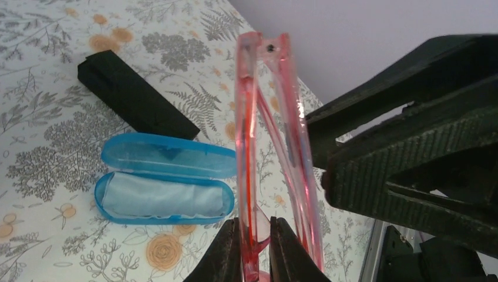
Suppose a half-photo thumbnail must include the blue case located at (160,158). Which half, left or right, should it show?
Left
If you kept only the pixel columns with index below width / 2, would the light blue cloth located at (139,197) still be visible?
Yes
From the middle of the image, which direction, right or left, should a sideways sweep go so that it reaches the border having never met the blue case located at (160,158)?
Right
